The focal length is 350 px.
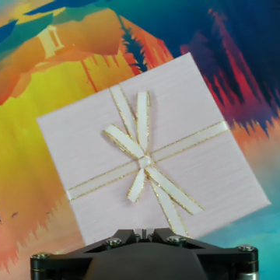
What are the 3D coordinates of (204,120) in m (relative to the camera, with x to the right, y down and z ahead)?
(0.055, -0.017, 0.300)

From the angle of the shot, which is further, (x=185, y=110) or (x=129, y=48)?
(x=129, y=48)

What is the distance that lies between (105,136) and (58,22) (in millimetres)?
169

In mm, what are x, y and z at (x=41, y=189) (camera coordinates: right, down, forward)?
(-106, 53, 382)

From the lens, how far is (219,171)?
0.305m

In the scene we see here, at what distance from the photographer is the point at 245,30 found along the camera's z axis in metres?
0.400

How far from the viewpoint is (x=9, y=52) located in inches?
15.42

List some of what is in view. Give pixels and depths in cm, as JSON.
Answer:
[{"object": "outer casing", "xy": [167, 132], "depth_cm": 29.8}]

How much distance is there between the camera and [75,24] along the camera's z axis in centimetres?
39.6

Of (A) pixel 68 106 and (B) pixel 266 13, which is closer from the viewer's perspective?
(A) pixel 68 106

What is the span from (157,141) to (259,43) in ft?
0.637

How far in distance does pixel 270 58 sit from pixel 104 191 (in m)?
0.246

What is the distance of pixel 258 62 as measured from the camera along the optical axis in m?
0.398

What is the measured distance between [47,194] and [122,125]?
13.6cm

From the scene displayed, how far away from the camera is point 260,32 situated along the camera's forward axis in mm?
401

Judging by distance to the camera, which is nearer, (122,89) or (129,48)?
(122,89)

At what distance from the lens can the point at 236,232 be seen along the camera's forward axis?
383 mm

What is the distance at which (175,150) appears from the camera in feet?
0.969
